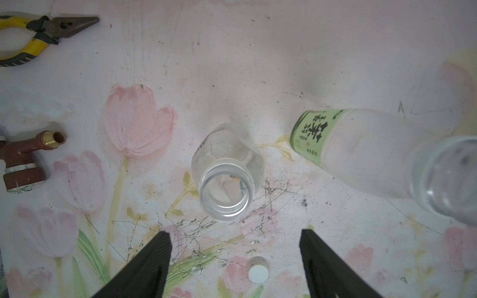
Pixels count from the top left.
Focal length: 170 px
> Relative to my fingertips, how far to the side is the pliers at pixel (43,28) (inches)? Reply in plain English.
The sideways correction needed to align the end effector with the pliers at pixel (43,28) is 10.4 inches left.
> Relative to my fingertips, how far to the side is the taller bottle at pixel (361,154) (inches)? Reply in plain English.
The sideways correction needed to align the end effector with the taller bottle at pixel (361,154) is 3.5 inches right.
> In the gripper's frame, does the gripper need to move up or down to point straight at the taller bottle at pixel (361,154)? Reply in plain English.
For pointing at the taller bottle at pixel (361,154), the required vertical shift in the gripper's own frame is up.
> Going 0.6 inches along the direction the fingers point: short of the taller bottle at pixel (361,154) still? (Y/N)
Y
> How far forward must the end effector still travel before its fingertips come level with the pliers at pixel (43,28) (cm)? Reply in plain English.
The fingertips would come level with the pliers at pixel (43,28) after a forward move of 21.0 centimeters.
